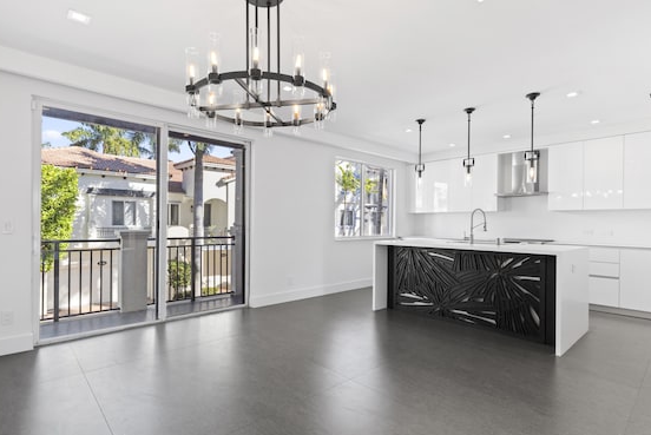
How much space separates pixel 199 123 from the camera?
462cm

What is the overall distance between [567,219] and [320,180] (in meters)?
4.23

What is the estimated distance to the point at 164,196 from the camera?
4371 mm

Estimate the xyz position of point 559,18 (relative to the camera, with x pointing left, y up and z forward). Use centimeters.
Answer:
(-170, 144, 263)

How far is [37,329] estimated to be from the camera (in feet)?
11.4

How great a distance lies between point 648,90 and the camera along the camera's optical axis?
4.03 metres

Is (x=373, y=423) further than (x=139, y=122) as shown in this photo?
No

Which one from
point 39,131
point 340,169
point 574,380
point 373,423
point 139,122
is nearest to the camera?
point 373,423

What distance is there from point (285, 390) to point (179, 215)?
3095mm

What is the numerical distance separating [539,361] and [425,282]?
5.55ft

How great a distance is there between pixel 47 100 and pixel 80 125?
0.48 metres

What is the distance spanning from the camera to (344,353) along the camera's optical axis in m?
3.37

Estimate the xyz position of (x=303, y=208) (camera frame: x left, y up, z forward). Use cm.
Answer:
(36, 15, 584)

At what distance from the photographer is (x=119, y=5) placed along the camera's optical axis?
2.54 m

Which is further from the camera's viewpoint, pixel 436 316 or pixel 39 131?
pixel 436 316

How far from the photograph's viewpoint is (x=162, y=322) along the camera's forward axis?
4.34m

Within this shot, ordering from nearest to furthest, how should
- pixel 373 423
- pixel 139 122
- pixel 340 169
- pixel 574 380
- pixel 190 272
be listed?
pixel 373 423
pixel 574 380
pixel 139 122
pixel 190 272
pixel 340 169

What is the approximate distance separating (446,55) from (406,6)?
3.05 feet

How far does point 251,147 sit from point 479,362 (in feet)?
12.9

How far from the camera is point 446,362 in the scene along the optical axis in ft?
10.4

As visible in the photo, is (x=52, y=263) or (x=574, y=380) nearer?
(x=574, y=380)

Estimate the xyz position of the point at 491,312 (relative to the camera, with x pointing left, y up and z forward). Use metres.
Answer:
(-1.88, -1.09, 4.05)

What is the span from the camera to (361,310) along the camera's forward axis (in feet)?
16.5
